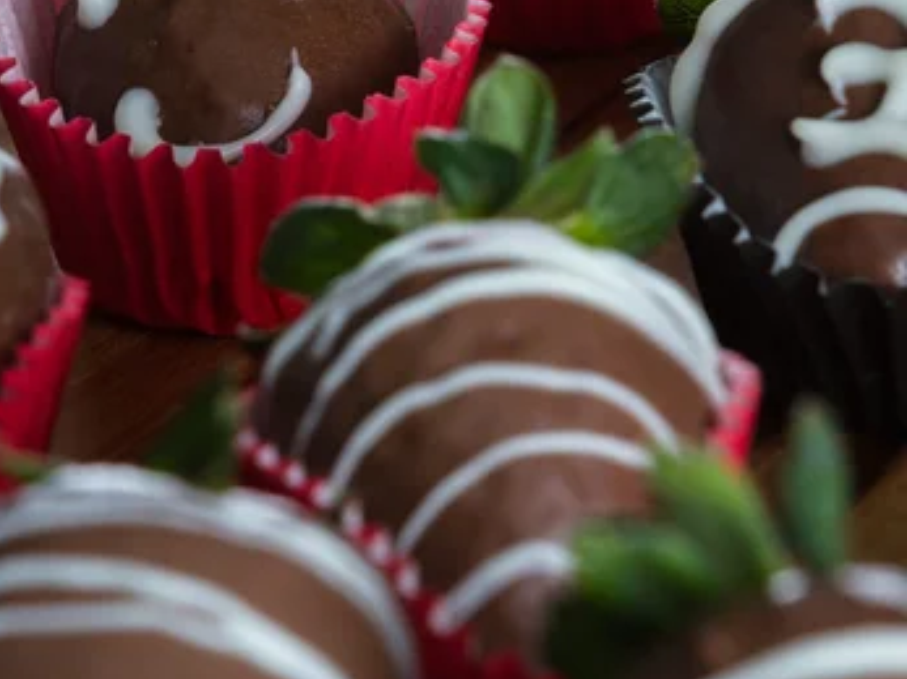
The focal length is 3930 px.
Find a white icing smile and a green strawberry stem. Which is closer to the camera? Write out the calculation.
White icing smile: at (150, 121), depth ≈ 42.5 cm
Green strawberry stem: at (497, 184), depth ≈ 37.6 cm
Compare the depths: 37.6 < 42.5
Closer to the camera: green strawberry stem
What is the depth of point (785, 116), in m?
0.41
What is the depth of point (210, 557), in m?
0.34
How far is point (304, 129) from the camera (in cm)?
42.7
